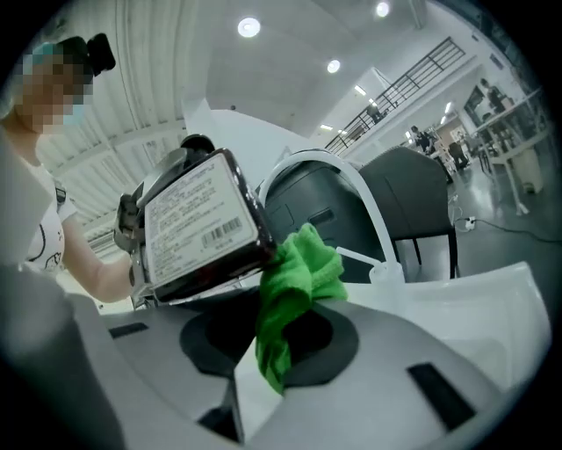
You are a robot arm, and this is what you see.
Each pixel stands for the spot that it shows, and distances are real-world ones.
Tell me the distance between the spot at pixel [198, 234] and the spot at pixel [275, 147].
282.2 cm

Tell me the distance from the viewpoint to the spot at pixel [212, 260].
5.4 cm

How much deeper does the spot at pixel [354, 116] sit in the image than the spot at pixel [275, 147]?
156.0 cm

Along the viewing direction, how far away is the spot at pixel [269, 124]?
265.5 cm

How much distance separates the camera from the spot at pixel [287, 270]?
8.2 cm

What's the depth to the spot at pixel [198, 234]?
5.6 cm

